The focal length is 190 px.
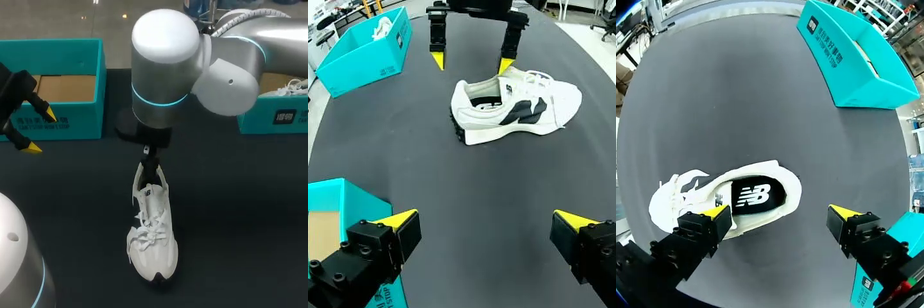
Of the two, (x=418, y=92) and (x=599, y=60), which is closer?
(x=418, y=92)

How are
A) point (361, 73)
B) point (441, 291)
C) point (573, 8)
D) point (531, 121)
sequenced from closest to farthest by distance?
1. point (441, 291)
2. point (531, 121)
3. point (361, 73)
4. point (573, 8)

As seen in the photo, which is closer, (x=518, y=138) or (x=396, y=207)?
(x=396, y=207)

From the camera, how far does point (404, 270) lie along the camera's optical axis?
0.273 m

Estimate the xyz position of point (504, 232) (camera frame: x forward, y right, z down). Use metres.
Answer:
(0.283, 0.067, 0.133)

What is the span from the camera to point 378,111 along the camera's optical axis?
0.463 m

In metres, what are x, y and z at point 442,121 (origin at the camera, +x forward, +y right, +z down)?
(0.411, -0.045, -0.073)

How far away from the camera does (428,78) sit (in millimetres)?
494

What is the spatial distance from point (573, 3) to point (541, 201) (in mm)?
4038

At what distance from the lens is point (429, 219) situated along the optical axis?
31.4 cm

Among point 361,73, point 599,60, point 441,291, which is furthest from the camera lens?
point 599,60

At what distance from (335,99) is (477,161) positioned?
0.576 metres

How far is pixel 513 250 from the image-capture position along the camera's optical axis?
266 millimetres

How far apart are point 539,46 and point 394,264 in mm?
673

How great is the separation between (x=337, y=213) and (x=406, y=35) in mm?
663

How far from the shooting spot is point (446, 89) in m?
0.459

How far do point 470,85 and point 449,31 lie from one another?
49.0 centimetres

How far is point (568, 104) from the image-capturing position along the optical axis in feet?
1.065

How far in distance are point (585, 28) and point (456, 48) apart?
289.7cm

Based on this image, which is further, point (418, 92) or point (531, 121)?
point (418, 92)

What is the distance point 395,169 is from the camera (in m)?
0.370

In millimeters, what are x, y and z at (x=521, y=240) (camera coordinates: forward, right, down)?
(271, 95, 146)

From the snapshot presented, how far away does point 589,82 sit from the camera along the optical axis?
40.8cm
